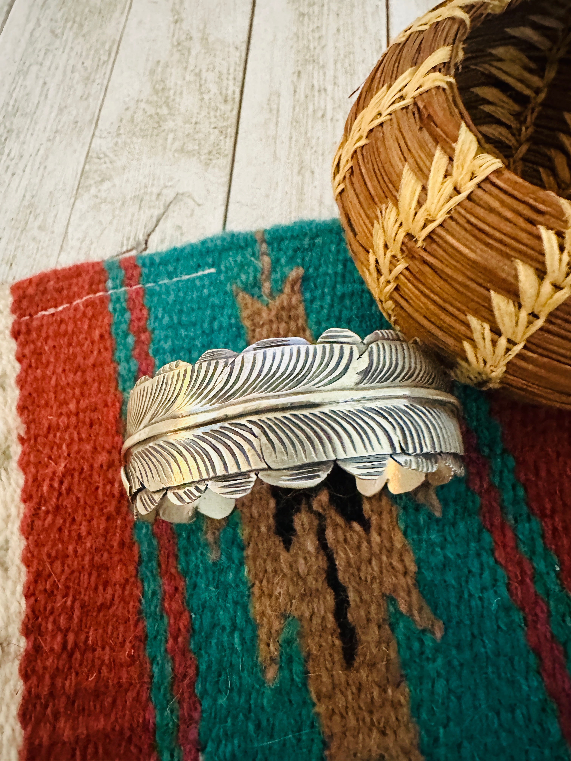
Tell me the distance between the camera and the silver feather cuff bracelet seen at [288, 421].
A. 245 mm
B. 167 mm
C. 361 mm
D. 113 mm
B. 167 mm
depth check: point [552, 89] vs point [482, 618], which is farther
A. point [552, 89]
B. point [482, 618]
A. point [552, 89]
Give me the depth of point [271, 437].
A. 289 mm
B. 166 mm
B. 166 mm
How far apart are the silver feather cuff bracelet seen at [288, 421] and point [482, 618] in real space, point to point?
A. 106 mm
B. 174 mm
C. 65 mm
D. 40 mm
C. 65 mm
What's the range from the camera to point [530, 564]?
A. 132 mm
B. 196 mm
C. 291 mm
B. 196 mm
